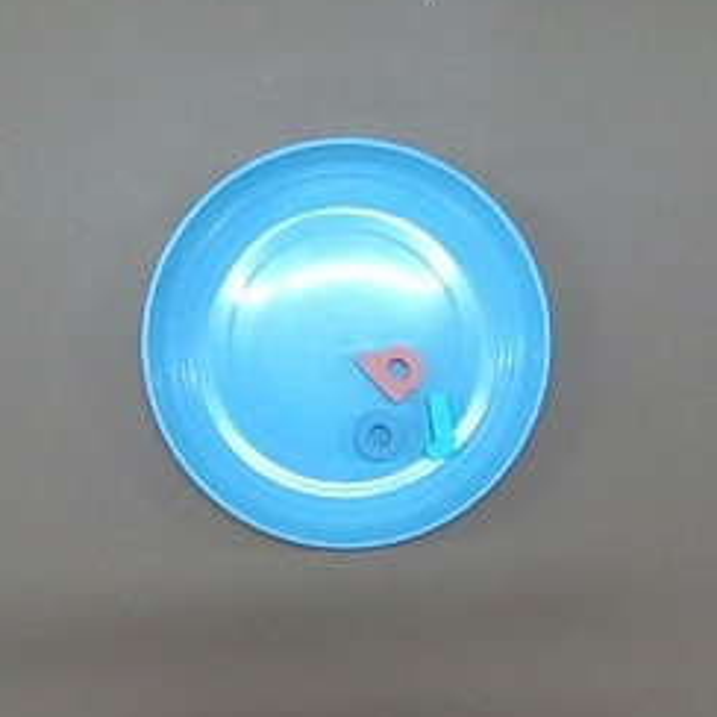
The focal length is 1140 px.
the blue plate at pixel column 345, row 342 real width	0.20 m
the blue plate at pixel column 345, row 342 depth value	0.57 m
